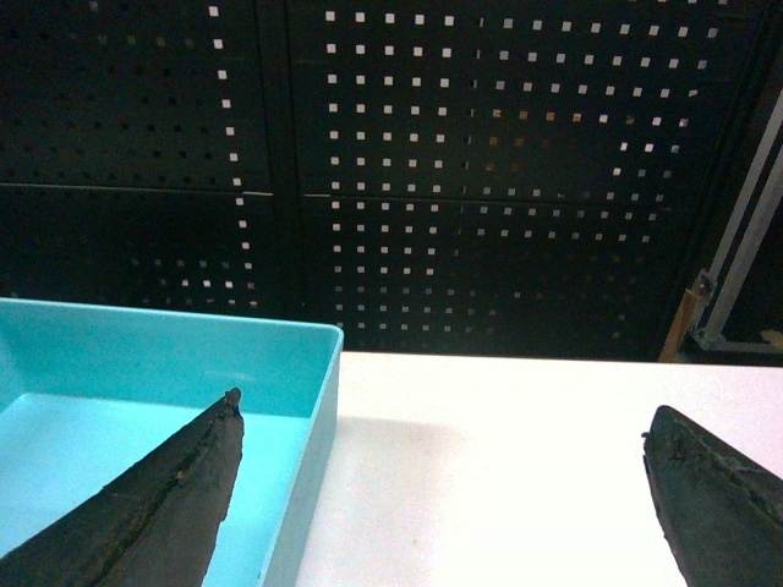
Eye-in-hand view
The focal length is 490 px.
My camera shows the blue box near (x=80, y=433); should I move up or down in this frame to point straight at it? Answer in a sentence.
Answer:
Shift down.
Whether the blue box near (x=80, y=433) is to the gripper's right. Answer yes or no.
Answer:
no
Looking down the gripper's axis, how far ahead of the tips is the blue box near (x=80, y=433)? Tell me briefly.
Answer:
Roughly 22.8 centimeters.
